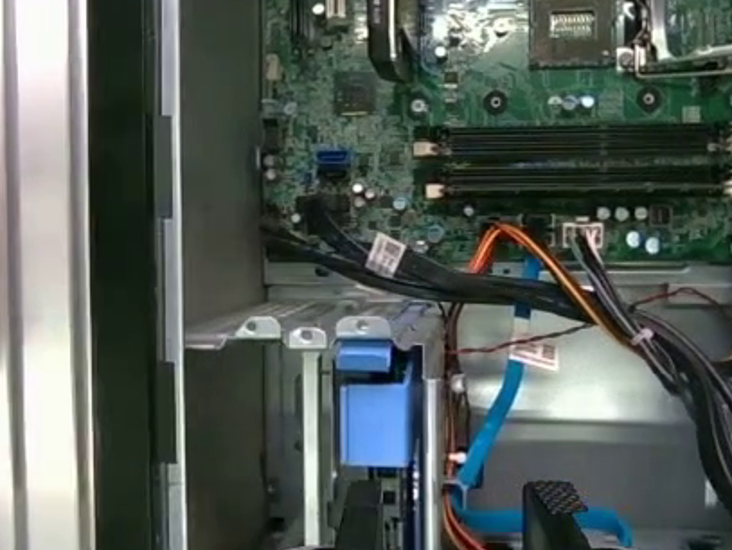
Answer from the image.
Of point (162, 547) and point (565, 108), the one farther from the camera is point (565, 108).
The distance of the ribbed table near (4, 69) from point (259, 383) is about 9 inches.
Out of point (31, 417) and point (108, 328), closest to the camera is point (108, 328).
